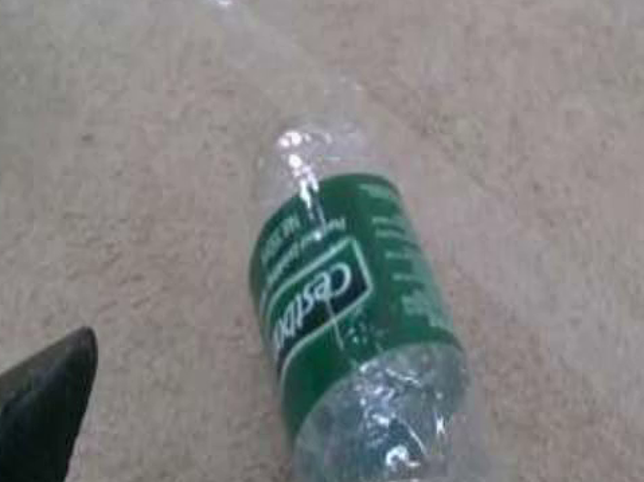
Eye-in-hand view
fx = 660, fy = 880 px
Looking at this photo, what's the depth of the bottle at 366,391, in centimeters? 17.8
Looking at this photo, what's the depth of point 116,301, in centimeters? 25.3
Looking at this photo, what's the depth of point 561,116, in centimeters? 36.7
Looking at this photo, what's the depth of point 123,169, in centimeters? 29.4
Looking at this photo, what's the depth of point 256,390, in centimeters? 24.0
